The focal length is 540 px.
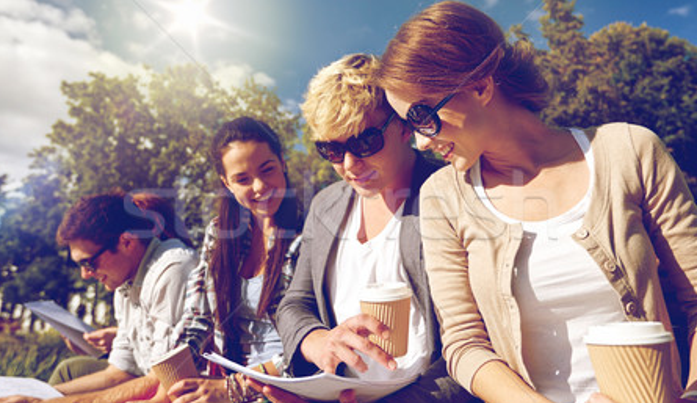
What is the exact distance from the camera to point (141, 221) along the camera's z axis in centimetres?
426

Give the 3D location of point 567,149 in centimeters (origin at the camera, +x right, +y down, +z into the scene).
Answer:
(82, -19, 203)

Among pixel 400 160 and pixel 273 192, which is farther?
pixel 273 192

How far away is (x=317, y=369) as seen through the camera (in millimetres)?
2361

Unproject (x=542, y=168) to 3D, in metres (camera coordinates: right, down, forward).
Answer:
(0.73, -0.12, 2.03)

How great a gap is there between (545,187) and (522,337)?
0.55m

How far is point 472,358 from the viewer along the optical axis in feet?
5.98

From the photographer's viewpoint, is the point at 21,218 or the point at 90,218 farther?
the point at 21,218

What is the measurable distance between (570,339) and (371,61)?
66.5 inches

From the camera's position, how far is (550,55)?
683 inches

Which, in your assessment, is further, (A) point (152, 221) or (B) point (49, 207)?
(B) point (49, 207)

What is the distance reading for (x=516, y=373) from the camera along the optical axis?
1756 millimetres

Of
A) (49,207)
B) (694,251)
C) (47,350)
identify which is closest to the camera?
(694,251)

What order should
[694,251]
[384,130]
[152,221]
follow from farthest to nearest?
[152,221]
[384,130]
[694,251]

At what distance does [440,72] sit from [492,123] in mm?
291

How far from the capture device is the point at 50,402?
2.99m

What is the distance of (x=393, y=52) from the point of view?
2108mm

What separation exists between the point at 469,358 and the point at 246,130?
2250mm

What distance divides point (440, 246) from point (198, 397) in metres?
1.45

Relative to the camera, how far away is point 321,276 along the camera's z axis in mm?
2609

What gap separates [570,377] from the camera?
179 cm

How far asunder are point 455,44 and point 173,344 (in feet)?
8.18

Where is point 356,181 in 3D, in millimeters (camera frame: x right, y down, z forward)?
(39, -103, 2711)
